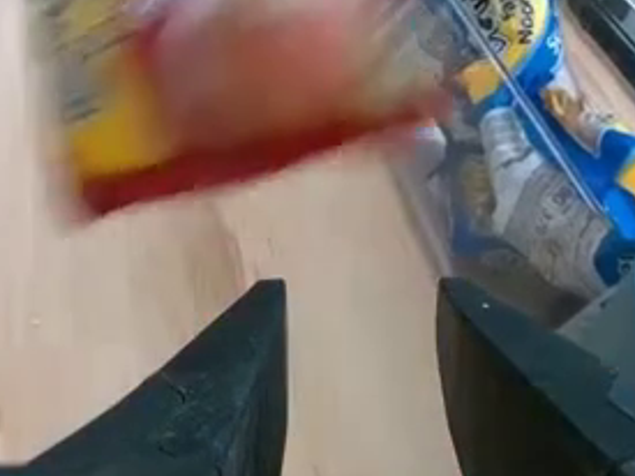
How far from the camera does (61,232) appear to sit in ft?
0.990

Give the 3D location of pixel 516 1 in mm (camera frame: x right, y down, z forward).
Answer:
(99, -119, 369)

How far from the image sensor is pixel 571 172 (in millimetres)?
281

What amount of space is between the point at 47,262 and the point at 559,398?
0.253m

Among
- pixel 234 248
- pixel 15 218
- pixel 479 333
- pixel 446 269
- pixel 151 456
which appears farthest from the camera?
pixel 446 269

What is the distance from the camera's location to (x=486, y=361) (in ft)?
0.284

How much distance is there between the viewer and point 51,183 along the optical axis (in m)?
0.317

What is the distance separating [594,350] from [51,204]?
215 mm

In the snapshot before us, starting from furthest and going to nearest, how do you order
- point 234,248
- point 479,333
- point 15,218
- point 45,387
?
1. point 234,248
2. point 15,218
3. point 45,387
4. point 479,333

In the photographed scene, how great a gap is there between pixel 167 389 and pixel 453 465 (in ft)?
0.822

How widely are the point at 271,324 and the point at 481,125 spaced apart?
28.0 cm

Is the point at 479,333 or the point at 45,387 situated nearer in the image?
the point at 479,333

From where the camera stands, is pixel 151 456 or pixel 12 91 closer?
pixel 151 456

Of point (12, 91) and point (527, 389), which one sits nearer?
point (527, 389)

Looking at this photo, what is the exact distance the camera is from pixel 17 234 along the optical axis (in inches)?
11.54

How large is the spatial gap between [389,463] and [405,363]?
0.158ft

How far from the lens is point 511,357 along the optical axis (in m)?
0.081

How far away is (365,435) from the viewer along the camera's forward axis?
29.5cm

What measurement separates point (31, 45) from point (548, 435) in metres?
0.360

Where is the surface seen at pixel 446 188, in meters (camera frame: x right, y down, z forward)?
(0.067, -0.026, 0.389)

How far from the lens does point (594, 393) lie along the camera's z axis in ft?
0.238

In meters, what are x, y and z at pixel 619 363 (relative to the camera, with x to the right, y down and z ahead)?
(0.084, 0.035, 0.214)

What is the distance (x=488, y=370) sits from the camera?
8.6cm
